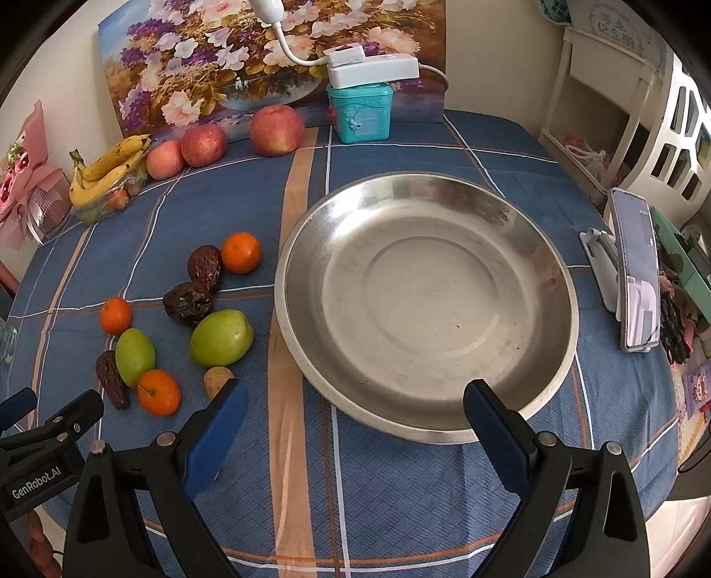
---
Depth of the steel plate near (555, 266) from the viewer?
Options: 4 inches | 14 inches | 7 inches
7 inches
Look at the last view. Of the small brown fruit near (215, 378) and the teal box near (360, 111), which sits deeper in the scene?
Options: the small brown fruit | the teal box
the teal box
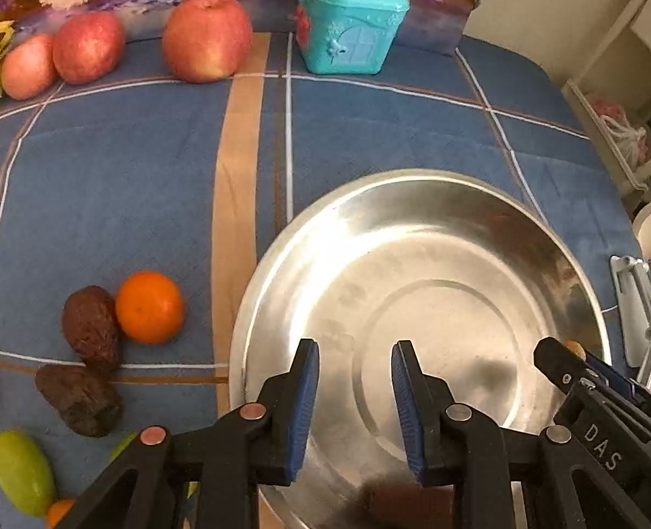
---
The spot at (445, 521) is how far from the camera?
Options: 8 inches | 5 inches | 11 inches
5 inches
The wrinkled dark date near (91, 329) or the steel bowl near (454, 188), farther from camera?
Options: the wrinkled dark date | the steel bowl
the steel bowl
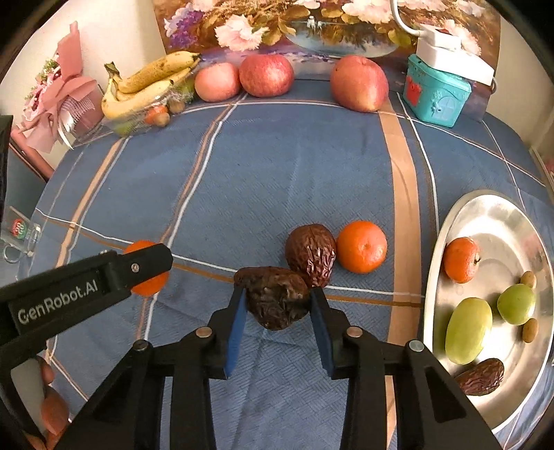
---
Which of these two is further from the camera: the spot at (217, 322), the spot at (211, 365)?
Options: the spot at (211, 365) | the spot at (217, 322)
the spot at (217, 322)
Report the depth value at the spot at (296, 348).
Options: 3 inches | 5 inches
5 inches
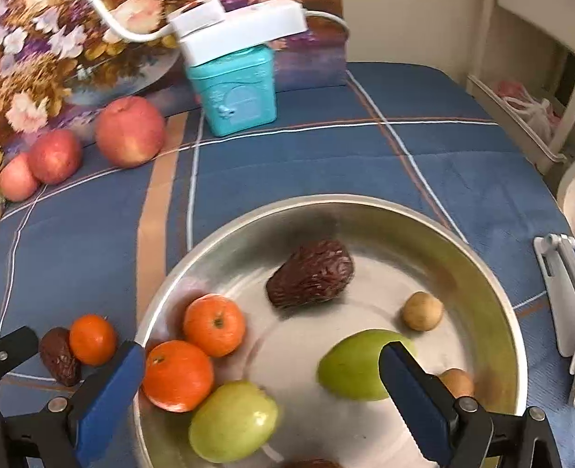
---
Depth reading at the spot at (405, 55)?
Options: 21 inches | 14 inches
14 inches
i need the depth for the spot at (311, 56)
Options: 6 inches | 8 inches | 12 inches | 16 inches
12 inches
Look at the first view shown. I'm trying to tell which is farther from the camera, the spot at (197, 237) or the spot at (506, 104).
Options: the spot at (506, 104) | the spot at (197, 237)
the spot at (506, 104)
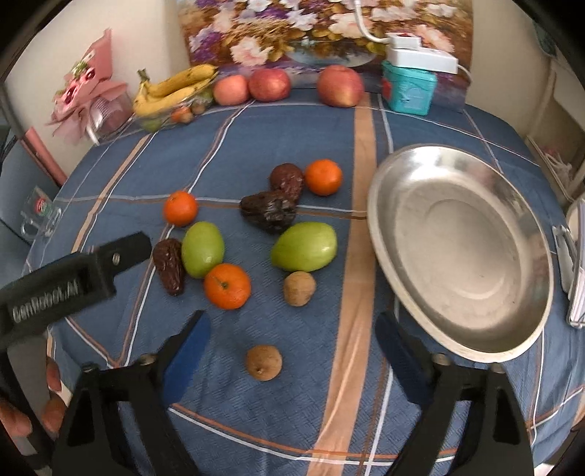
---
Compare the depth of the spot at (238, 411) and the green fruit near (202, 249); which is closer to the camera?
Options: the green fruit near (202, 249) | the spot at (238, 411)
the spot at (238, 411)
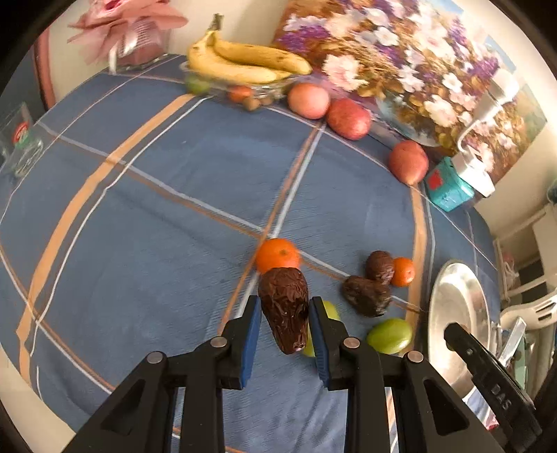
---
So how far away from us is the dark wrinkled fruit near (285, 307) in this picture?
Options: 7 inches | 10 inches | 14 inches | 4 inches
4 inches
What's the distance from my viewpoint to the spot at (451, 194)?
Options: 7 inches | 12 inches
12 inches
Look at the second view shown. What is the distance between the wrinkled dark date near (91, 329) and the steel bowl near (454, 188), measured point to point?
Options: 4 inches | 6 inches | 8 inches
8 inches
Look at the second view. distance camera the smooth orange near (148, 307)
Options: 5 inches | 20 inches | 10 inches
5 inches
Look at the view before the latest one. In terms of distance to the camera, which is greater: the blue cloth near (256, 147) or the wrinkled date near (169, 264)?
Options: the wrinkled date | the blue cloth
the blue cloth
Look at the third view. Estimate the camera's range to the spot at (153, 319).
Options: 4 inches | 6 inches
6 inches
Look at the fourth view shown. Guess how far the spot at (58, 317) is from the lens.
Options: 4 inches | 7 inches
7 inches
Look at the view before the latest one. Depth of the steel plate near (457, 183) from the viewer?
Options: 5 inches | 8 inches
8 inches
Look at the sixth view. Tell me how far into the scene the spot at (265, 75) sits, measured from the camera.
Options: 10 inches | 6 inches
10 inches
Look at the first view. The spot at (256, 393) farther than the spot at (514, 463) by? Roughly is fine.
4 inches
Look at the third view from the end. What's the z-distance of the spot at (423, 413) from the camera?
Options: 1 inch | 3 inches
3 inches
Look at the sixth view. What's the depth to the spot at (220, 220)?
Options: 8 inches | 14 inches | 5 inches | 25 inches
8 inches
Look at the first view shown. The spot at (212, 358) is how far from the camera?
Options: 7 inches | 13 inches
7 inches
